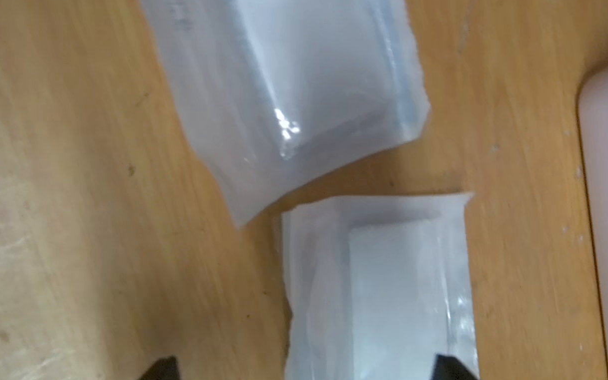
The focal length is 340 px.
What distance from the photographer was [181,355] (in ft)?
0.396

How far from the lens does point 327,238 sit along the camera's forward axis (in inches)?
5.51

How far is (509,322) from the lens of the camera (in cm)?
18.8

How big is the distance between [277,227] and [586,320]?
0.214m

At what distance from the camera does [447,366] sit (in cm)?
8.2

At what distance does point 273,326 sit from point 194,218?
0.167 ft

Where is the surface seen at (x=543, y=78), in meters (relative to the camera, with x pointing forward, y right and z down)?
(0.192, 0.135, -0.059)

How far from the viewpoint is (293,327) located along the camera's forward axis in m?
0.137

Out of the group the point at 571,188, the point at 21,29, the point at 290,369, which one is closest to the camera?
the point at 21,29

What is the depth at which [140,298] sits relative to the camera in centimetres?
11.5

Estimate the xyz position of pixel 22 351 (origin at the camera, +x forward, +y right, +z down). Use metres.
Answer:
(0.103, -0.087, 0.047)

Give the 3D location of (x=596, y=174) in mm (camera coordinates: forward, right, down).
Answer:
(201, 172, -9)

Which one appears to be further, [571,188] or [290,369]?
[571,188]

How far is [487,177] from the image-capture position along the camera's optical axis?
17.8 cm

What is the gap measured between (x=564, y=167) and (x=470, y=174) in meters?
0.076

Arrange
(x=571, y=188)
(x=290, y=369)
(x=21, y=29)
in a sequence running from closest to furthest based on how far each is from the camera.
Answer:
(x=21, y=29) → (x=290, y=369) → (x=571, y=188)

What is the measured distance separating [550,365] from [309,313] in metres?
0.165

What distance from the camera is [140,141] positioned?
113mm

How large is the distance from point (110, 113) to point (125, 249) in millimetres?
43

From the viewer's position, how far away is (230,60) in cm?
12.0

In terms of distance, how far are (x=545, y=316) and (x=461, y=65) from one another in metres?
0.145

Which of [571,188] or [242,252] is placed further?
[571,188]
